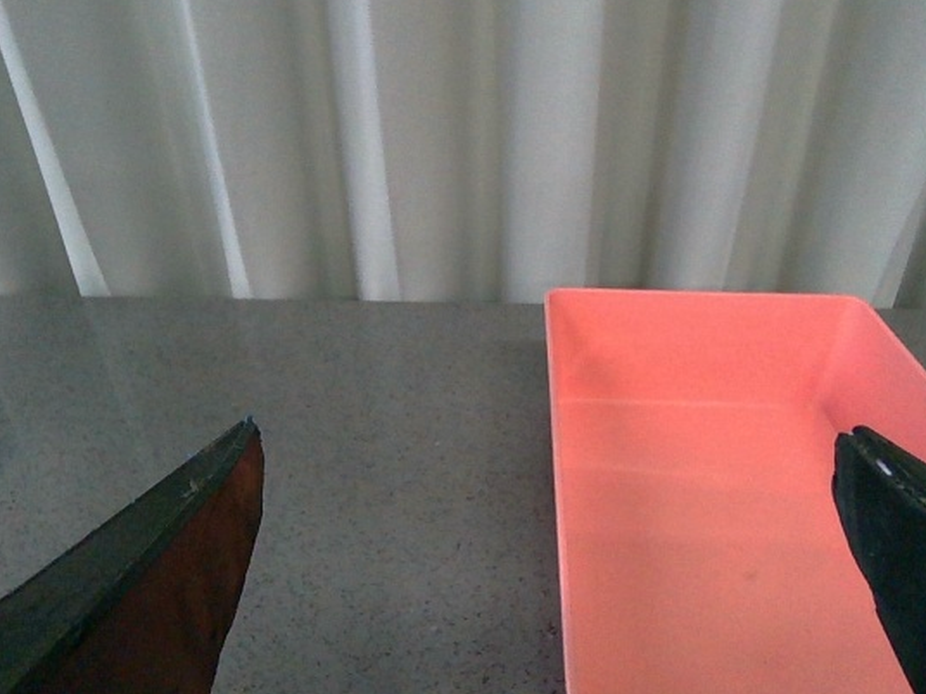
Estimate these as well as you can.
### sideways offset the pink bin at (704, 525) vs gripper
5.6 inches right

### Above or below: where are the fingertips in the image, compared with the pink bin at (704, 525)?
above

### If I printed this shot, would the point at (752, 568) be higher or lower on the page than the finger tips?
lower

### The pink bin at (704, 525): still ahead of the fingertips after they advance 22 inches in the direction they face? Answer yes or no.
no

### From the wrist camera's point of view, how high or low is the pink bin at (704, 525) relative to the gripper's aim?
11.8 inches down

